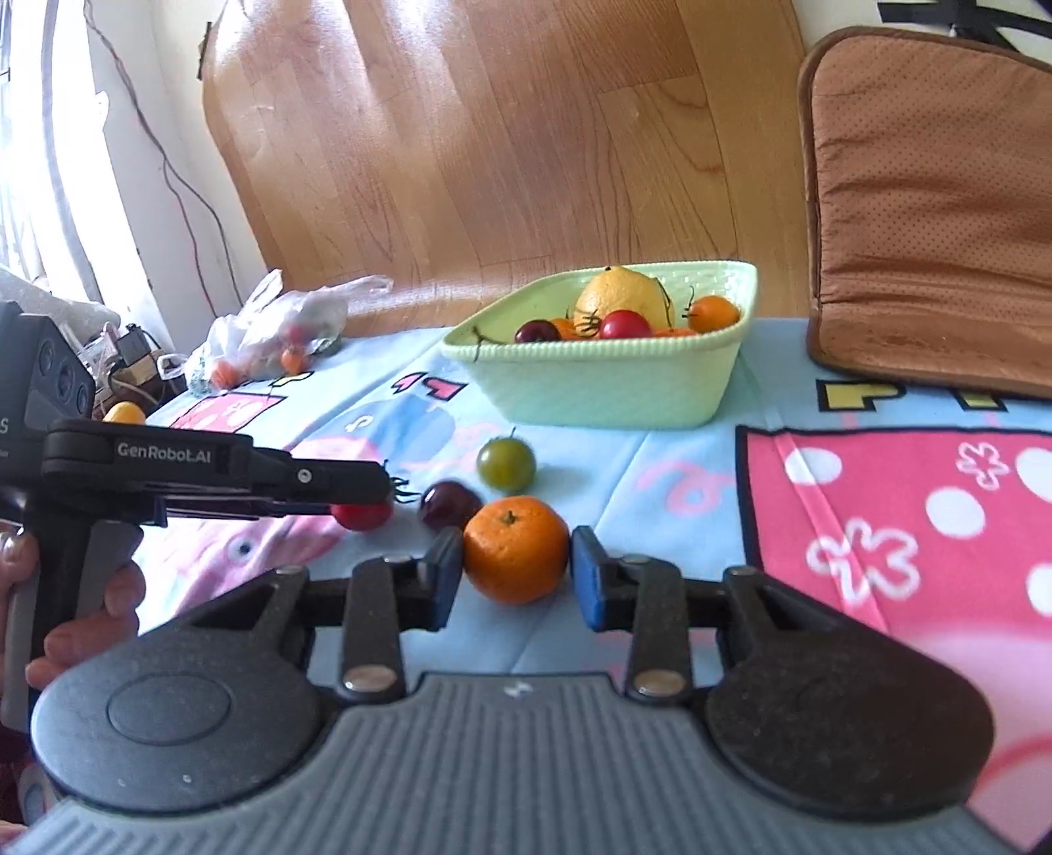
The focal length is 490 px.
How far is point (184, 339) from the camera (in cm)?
71.5
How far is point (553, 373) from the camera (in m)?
0.237
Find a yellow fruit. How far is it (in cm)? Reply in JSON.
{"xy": [615, 289], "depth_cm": 28.8}
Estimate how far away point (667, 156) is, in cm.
34.9
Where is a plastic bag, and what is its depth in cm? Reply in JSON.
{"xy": [271, 339], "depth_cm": 50.3}
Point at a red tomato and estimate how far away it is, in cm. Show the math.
Location: (619, 325)
Endpoints: (601, 324), (648, 324)
Size in pixels = 648 - 601 = 47 px
Real size ≈ 2.5 cm
Depth = focal length × real size / size in pixels = 490 × 2.5 / 47 = 26.1 cm
